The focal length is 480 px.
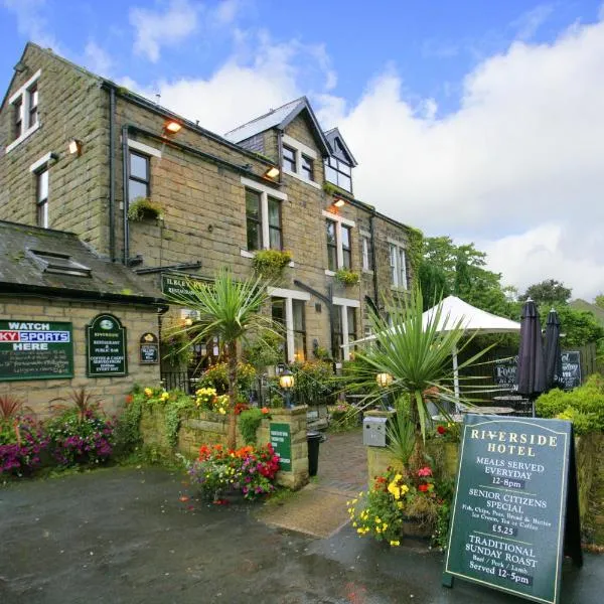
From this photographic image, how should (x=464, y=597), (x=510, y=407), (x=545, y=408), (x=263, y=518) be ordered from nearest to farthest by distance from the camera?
(x=464, y=597)
(x=263, y=518)
(x=545, y=408)
(x=510, y=407)

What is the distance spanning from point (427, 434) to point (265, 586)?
6.71 feet

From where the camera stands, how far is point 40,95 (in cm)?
1302

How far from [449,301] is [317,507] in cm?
682

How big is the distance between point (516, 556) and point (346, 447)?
17.9 ft

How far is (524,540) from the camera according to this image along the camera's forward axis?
3.47 metres

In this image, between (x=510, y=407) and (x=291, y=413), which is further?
(x=510, y=407)

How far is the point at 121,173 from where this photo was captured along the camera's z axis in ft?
35.8

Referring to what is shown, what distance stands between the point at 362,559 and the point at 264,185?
39.4 ft

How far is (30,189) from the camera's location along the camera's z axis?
12875mm

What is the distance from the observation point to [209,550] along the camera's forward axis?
4441 millimetres

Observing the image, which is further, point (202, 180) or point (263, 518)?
point (202, 180)

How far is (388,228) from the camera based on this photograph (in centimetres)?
2064

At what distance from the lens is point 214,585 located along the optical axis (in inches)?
148

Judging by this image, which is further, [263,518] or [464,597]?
[263,518]

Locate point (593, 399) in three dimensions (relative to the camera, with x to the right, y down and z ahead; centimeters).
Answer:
(367, 122, 600)

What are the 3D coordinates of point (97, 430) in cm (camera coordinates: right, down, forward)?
(-335, 210, 778)

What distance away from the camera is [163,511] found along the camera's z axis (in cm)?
555

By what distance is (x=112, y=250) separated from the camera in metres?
10.5

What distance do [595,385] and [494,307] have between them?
16.1 meters

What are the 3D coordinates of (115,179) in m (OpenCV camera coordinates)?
(-4.22, -2.76, 10.76)

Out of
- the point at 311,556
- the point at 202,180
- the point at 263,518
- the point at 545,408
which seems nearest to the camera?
the point at 311,556

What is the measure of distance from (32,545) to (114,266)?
6.55 m
